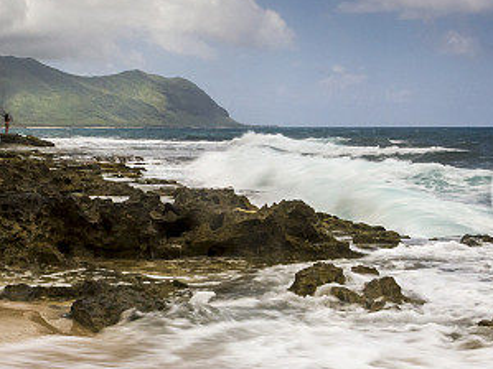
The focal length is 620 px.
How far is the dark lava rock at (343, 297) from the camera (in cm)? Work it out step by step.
Edges: (326, 293), (364, 302)
Physical span ≈ 37.4 cm
Apparent span = √((364 − 326)² + (302 − 293)²) = 39 px
Distance from the camera = focal length × physical span / apparent span = 620 × 37.4 / 39 = 594.6 cm
